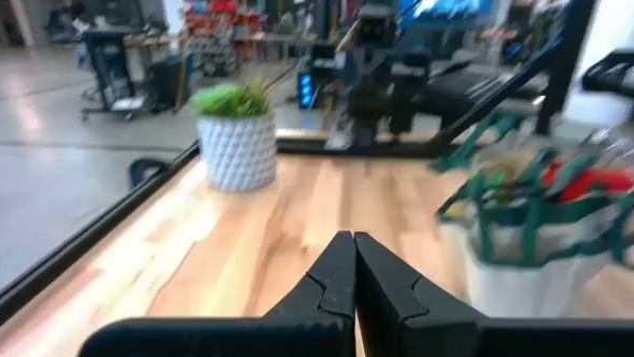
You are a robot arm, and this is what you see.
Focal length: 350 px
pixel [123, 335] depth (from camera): 3.5 centimeters
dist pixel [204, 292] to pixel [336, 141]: 45.6 centimeters
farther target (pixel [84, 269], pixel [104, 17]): Pixel [104, 17]
